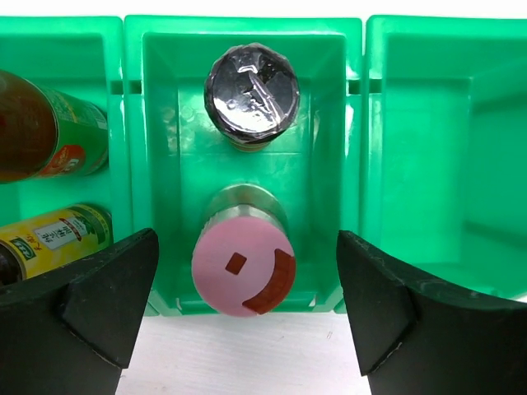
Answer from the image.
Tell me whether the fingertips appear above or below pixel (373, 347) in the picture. In the picture, the fingertips are above pixel (373, 347).
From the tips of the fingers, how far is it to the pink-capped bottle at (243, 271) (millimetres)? Around 16 millimetres to the pink-capped bottle at (243, 271).
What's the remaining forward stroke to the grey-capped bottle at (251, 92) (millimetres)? Close to 38 millimetres.
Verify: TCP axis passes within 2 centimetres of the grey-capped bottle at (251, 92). No
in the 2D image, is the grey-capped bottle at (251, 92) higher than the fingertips Yes.
